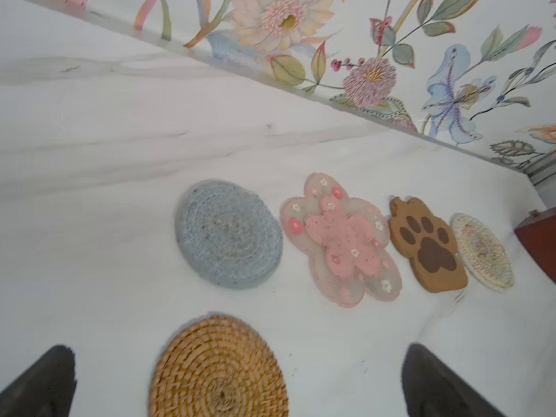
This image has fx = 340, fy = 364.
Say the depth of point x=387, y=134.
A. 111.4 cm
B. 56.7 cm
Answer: B.
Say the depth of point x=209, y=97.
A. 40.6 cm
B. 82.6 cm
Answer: A.
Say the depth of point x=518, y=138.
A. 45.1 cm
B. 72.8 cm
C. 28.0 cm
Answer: B.
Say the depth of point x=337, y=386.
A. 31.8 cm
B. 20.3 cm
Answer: A.
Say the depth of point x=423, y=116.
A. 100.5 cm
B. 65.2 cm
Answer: B.
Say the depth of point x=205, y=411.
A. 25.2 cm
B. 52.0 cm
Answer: A.
